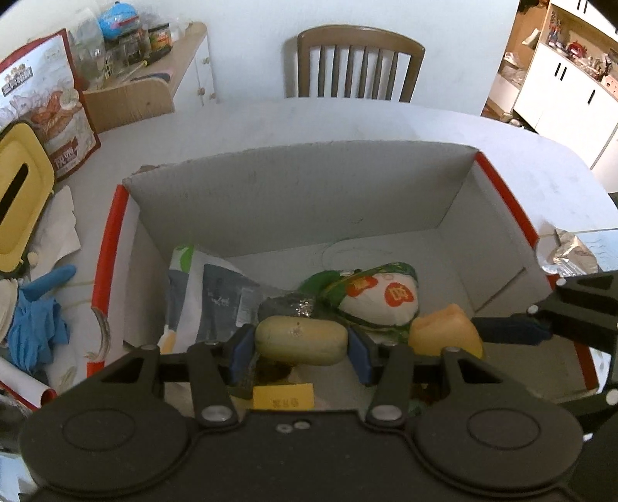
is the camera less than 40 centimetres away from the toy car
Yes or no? not in view
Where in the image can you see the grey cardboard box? (x=294, y=201)
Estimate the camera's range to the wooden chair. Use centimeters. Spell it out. sixty-eight centimetres
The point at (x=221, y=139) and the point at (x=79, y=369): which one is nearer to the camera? the point at (x=79, y=369)
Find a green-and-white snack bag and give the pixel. (x=379, y=301)
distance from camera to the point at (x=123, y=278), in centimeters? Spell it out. fourteen centimetres
